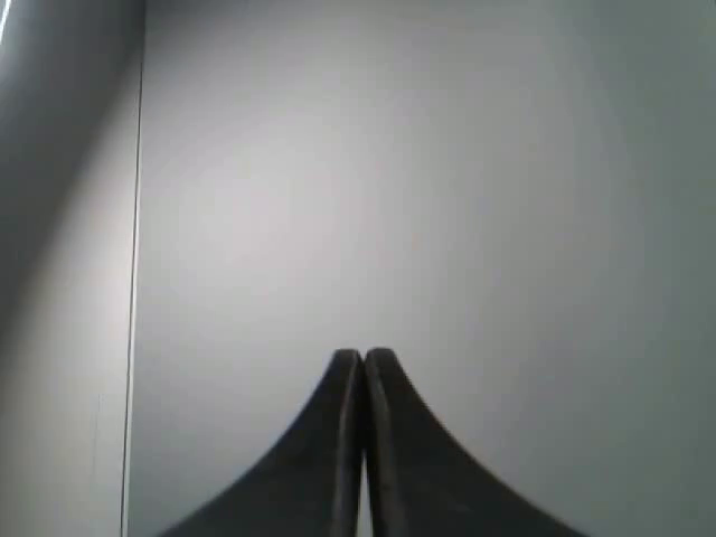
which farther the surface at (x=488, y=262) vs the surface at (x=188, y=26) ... surface at (x=188, y=26)
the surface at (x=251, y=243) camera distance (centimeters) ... 59.3
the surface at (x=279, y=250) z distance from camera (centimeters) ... 58.6
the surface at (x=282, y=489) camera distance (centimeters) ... 6.7
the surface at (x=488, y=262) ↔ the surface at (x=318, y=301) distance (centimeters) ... 17.7
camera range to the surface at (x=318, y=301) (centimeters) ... 56.9
